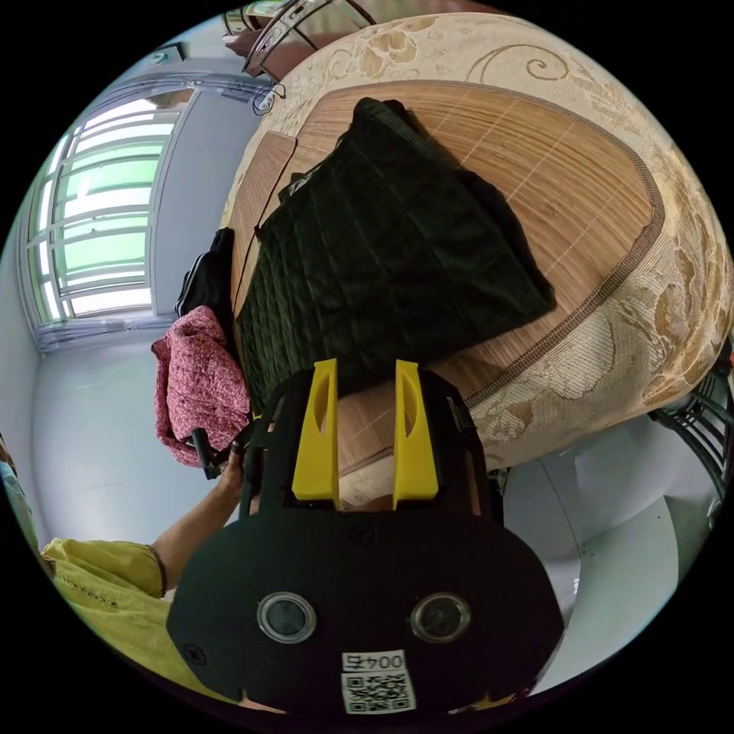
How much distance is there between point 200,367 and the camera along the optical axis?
2.025 feet

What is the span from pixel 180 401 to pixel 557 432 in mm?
1005

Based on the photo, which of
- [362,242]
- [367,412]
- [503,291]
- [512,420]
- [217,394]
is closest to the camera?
[503,291]

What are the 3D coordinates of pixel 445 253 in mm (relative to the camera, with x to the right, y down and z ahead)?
(61, -98, 152)

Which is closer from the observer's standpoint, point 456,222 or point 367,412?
point 456,222

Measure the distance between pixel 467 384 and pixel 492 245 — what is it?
12.0cm

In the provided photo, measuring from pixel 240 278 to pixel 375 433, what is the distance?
0.747 meters

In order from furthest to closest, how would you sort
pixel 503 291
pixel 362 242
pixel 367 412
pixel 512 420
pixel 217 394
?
pixel 217 394, pixel 367 412, pixel 362 242, pixel 512 420, pixel 503 291

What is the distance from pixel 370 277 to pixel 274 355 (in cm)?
27.2

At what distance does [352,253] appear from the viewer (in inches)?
8.80

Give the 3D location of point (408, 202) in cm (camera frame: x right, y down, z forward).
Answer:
(3.6, -16.0, 16.1)

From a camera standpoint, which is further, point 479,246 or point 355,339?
point 355,339

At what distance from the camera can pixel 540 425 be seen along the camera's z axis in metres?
0.146

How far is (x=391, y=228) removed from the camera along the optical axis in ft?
0.598

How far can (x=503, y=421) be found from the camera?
6.49 inches

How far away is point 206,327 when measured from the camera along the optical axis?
67.6cm

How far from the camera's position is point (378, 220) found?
191 millimetres

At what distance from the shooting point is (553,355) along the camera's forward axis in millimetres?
130

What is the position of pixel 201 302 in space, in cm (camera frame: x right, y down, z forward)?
(-75.3, -32.0, 75.0)

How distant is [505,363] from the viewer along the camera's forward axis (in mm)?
159

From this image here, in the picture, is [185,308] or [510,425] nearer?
[510,425]

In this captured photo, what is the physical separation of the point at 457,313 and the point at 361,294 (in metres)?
0.109

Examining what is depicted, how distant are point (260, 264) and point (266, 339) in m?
0.184
